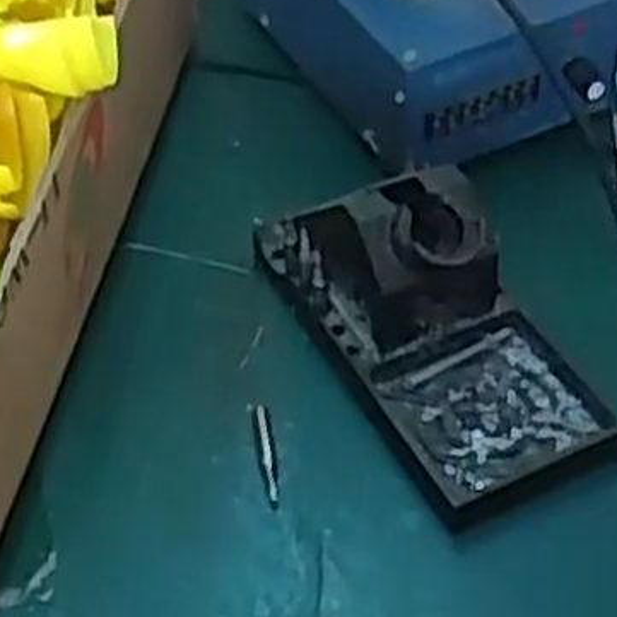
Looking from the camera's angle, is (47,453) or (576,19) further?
(576,19)

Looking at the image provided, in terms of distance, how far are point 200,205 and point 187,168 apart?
0.078ft

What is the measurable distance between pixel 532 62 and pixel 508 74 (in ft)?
0.04

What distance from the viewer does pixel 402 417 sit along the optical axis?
47.3 cm

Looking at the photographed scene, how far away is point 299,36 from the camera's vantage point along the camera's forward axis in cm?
61.2

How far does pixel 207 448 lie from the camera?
1.590 ft

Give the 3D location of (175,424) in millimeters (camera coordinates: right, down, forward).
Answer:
(-52, 45, 491)

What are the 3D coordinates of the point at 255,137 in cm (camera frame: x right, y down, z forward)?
(-2.6, -8.2, 60.3)

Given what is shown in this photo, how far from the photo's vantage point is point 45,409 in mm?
465

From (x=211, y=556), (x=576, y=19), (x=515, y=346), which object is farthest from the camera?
(x=576, y=19)

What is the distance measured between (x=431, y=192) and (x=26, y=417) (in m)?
0.17

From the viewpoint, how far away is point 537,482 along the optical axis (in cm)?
44.9

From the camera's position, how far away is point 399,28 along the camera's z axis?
0.54 metres

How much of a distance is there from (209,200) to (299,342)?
3.92 inches

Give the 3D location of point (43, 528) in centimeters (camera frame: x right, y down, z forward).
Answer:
(-9.5, 7.9, 44.9)

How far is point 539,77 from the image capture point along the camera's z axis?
55.3cm

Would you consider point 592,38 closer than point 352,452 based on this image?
No

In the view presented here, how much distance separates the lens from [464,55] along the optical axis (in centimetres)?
53.1

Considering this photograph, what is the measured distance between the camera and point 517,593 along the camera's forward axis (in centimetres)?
43.9

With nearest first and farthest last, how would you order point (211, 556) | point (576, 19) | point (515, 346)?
point (211, 556)
point (515, 346)
point (576, 19)

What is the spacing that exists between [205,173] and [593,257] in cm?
18.0

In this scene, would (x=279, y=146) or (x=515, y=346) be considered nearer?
(x=515, y=346)

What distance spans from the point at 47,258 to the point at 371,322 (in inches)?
4.88
